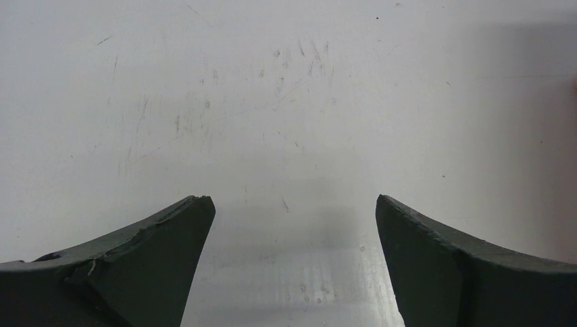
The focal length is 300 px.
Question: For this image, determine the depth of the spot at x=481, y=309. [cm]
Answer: Roughly 6.7 centimeters.

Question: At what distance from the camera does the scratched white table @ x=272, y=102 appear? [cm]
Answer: Roughly 21.2 centimeters.

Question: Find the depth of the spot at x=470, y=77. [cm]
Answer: Roughly 22.0 centimeters.

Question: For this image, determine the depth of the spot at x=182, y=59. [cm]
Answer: Roughly 22.3 centimeters.

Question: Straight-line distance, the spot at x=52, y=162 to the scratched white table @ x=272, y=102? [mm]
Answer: Roughly 155 millimeters.

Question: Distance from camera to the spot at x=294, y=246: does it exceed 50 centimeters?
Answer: No.

